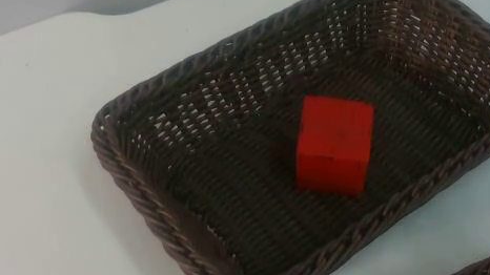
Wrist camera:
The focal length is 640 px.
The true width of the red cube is 5.0 centimetres.
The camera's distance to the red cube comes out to 43.4 centimetres.
